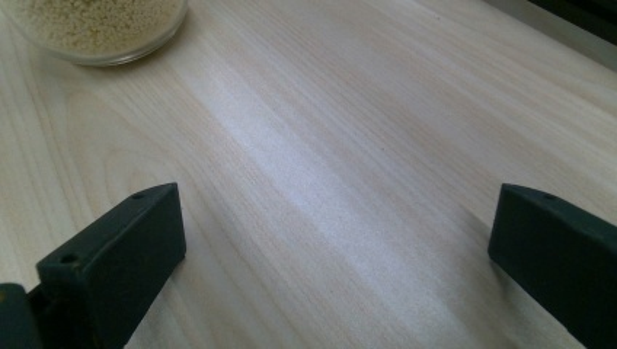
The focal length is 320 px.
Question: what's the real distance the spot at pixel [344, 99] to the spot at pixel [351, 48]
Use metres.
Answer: 0.041 metres.

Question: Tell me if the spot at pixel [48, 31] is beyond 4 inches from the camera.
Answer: Yes.

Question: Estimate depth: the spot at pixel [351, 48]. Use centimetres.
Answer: 19.2 centimetres.

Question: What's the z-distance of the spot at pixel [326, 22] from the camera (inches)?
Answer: 8.0 inches.

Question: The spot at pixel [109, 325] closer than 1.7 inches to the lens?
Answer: No.

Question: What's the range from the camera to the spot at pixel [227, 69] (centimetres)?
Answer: 18.3 centimetres.

